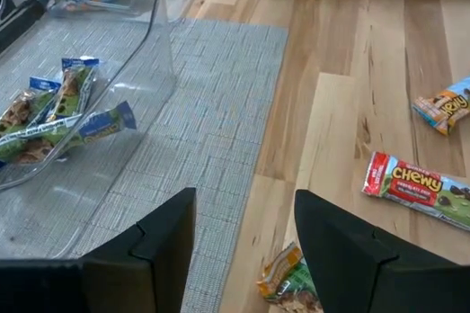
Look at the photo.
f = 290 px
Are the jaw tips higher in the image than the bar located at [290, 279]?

yes

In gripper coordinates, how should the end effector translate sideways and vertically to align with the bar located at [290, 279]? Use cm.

right 3.4; down 9.0

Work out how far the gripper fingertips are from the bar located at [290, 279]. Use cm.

11.2

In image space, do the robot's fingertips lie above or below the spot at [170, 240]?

above

